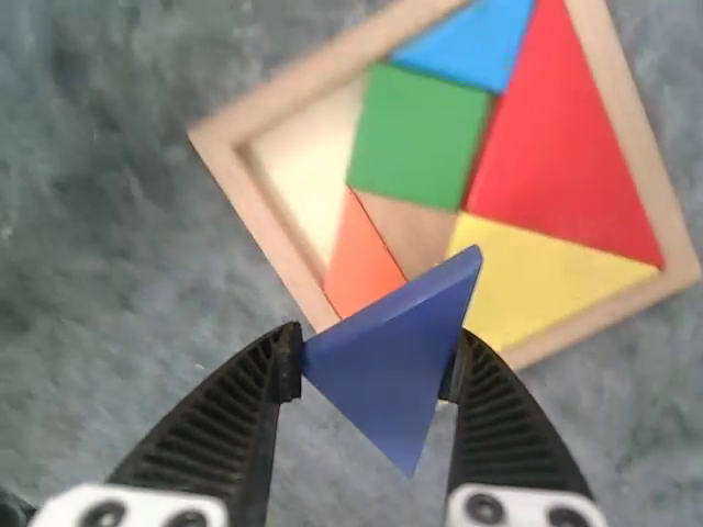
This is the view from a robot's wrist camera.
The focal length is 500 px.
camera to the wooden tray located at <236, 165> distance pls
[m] 0.156 m.
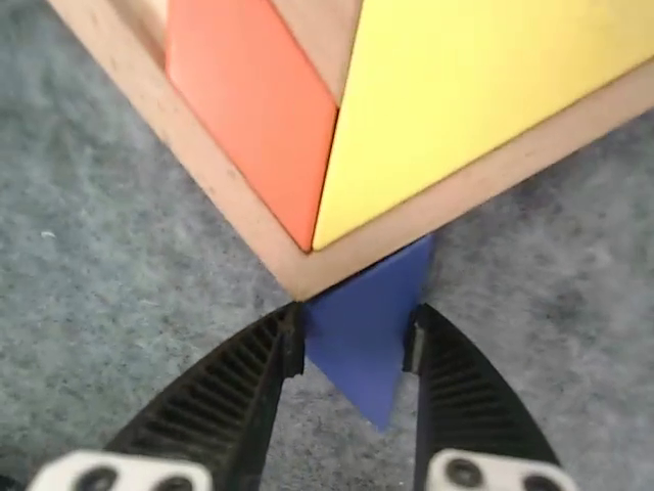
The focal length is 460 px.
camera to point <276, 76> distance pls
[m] 0.093 m.
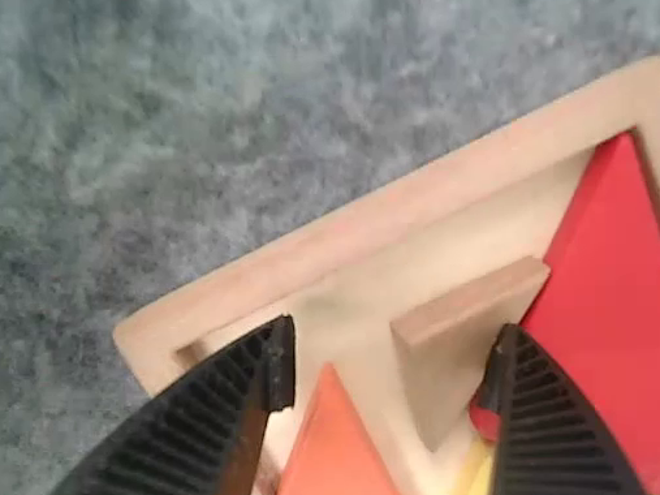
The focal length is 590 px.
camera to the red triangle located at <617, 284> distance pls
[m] 0.127 m.
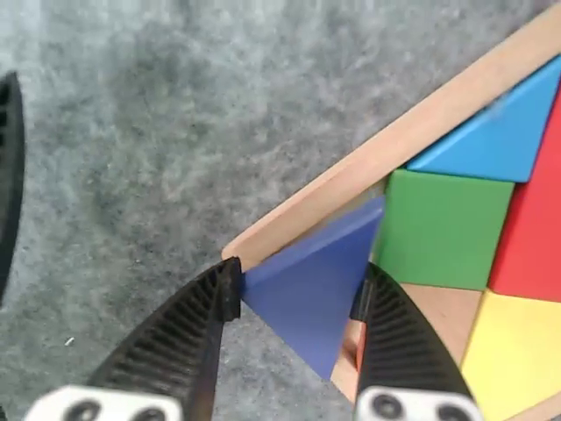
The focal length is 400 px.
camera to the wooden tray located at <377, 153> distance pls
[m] 0.122 m.
